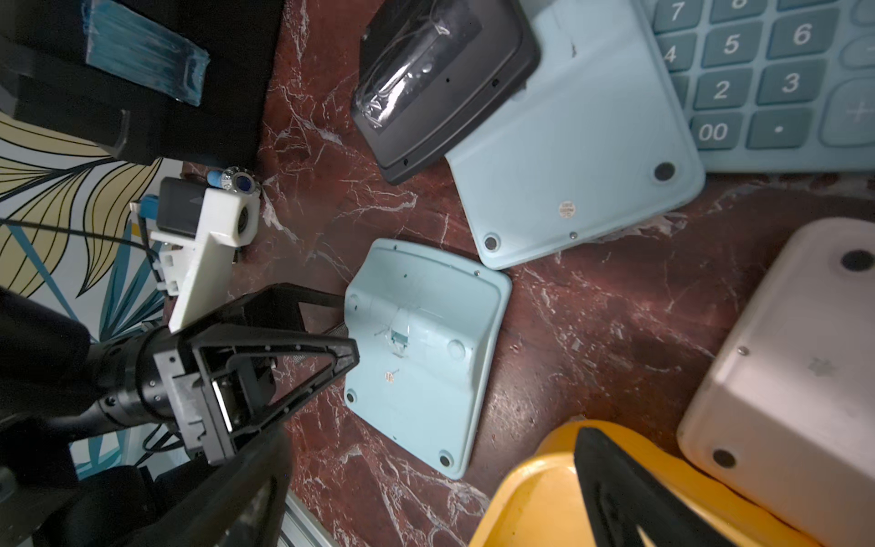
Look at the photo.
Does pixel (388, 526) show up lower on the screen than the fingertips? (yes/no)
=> yes
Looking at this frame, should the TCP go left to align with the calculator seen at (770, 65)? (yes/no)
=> no
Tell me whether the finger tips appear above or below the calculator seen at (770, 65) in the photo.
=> below
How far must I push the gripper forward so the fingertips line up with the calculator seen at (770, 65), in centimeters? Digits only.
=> 9.2
